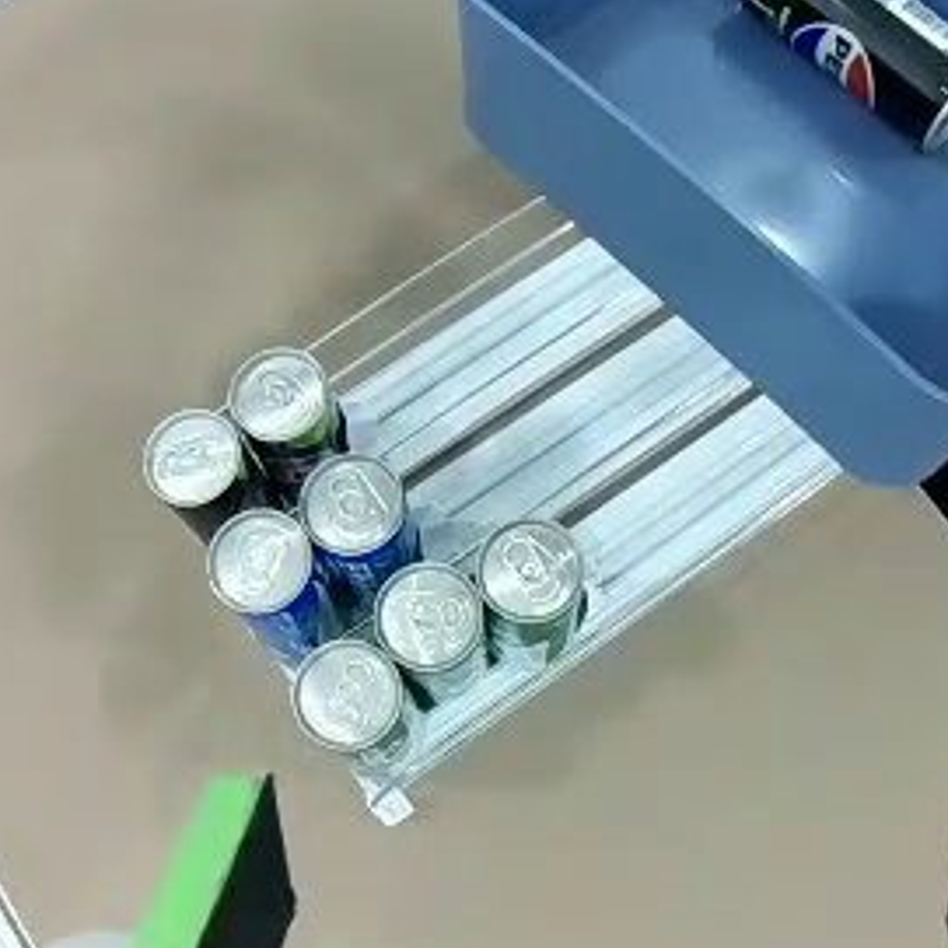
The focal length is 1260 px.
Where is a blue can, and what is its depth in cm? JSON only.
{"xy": [264, 575], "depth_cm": 58.4}
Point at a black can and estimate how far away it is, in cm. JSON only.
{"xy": [830, 5], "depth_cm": 51.5}
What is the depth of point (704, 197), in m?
0.438
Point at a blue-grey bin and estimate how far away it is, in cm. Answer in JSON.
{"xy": [907, 295], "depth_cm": 53.0}
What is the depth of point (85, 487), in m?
0.741
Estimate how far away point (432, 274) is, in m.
0.796
